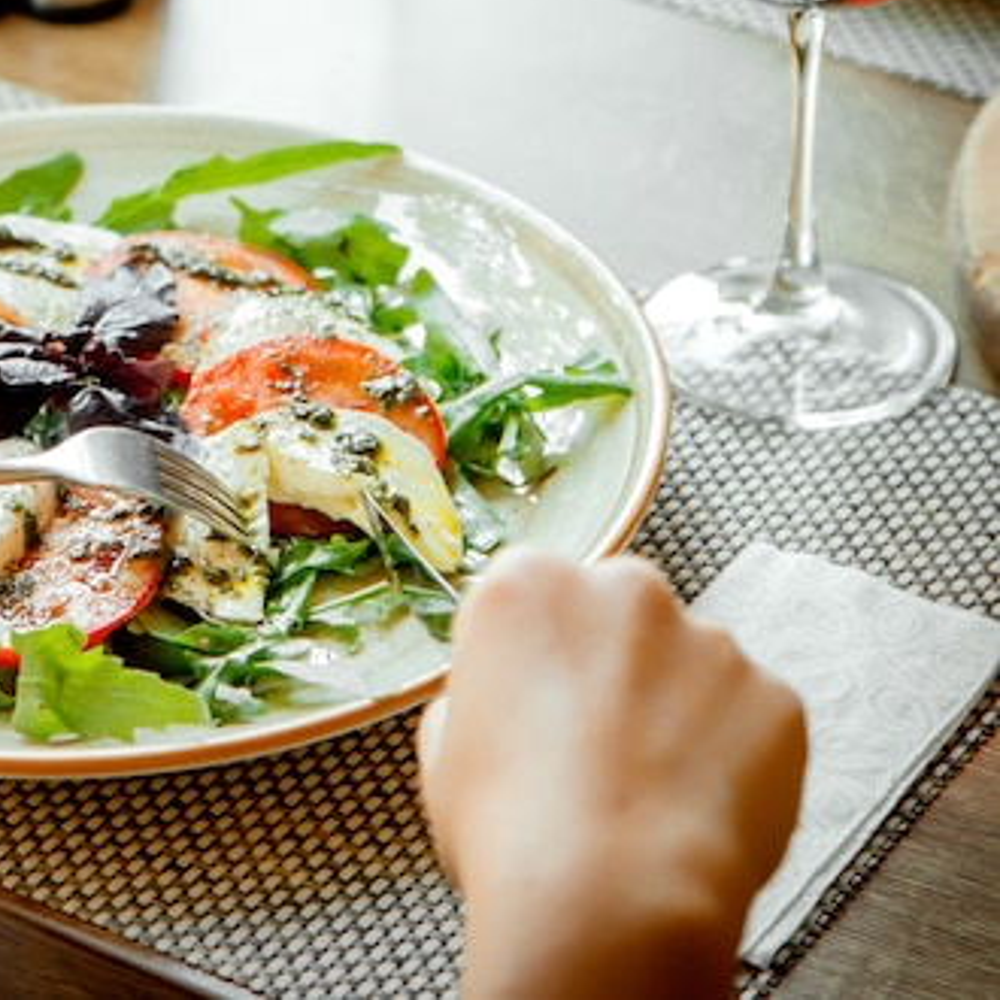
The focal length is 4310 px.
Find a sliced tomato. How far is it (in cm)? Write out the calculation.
Pixel: (313, 383)
Edges: (195, 377), (428, 395)
Size in pixels = √((428 - 195)² + (395 - 377)²) = 234 px
Physical size ≈ 5.5 cm
Depth = focal length · physical size / size in pixels = 4310 · 5.5 / 234 = 101.3 cm
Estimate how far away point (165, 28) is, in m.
1.233
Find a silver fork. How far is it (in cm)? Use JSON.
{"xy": [62, 465], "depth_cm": 97.6}
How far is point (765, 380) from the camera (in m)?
1.069
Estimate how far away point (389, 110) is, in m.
1.187
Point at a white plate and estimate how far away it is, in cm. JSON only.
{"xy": [113, 153], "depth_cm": 113.7}
